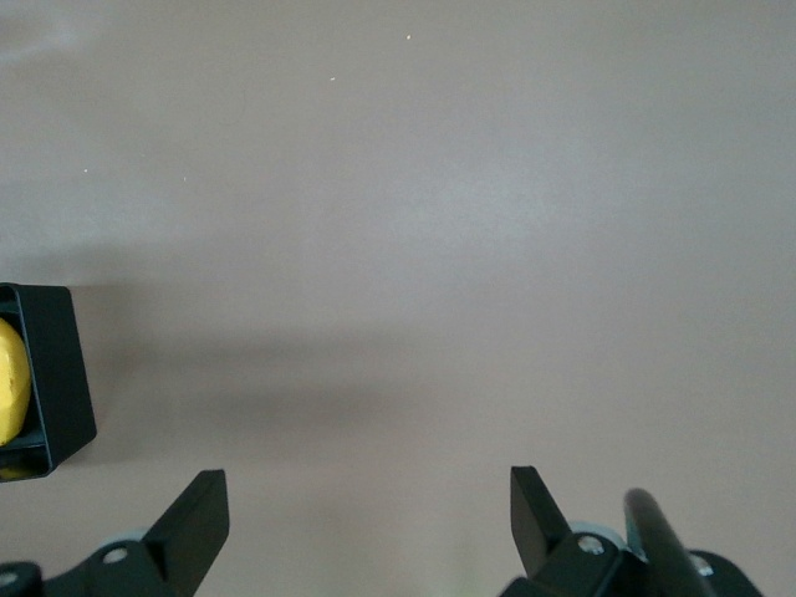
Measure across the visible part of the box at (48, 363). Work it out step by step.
Physical size ≈ 24.0 cm
Edge pixels: (48, 286), (48, 475)
Size in the image = 475 - 286 = 189 px
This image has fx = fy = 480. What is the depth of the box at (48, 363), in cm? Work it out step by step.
Depth = focal length · physical size / size in the image = 480 · 24.0 / 189 = 61.0 cm
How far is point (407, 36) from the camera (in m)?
0.629
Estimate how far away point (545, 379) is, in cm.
66.6
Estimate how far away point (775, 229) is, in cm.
63.7
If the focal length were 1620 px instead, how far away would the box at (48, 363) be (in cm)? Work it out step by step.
Depth = focal length · physical size / size in the image = 1620 · 24.0 / 189 = 205.7 cm
